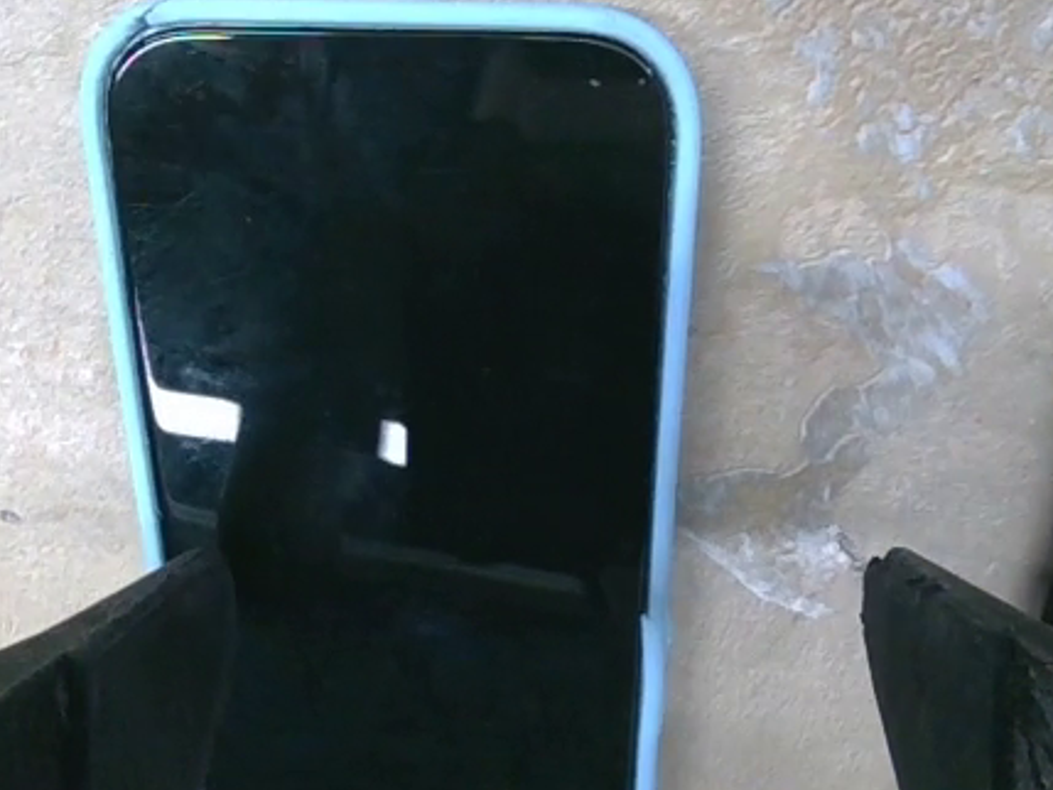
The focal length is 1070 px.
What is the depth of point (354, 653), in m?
0.159
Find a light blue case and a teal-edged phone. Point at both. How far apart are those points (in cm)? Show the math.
Light blue case: pixel (175, 13), depth ~ 12.3 cm
Teal-edged phone: pixel (398, 172), depth ~ 13.1 cm
Difference in the image plane ~ 3.0 cm
Depth difference = 13.1 - 12.3 = 0.8 cm
Distance = sqrt(difference in the image plane**2 + depth difference**2) = sqrt(3.0**2 + 0.8**2) = 3.1 cm
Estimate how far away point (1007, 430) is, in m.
0.156
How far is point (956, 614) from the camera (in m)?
0.117
